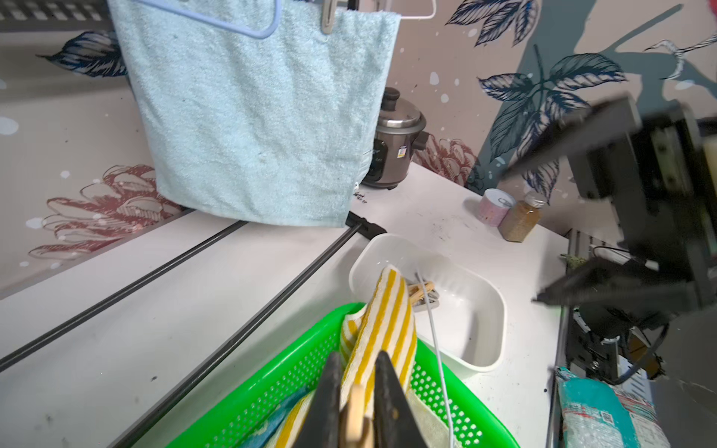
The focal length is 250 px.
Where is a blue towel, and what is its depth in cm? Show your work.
Location: (260, 114)
Opposite edges: (227, 216), (250, 38)
Apparent size = sqrt((250 - 227)**2 + (216 - 38)**2) = 179 px
Physical size ~ 24.9 cm
Distance = focal length * physical size / apparent size = 250 * 24.9 / 179 = 34.8 cm
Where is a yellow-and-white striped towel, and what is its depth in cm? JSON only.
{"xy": [379, 329], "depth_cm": 29.1}
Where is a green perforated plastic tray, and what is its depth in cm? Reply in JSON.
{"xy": [240, 413], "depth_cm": 24.6}
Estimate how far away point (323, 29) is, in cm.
30.4
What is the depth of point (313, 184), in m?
0.433
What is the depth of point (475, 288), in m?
0.450
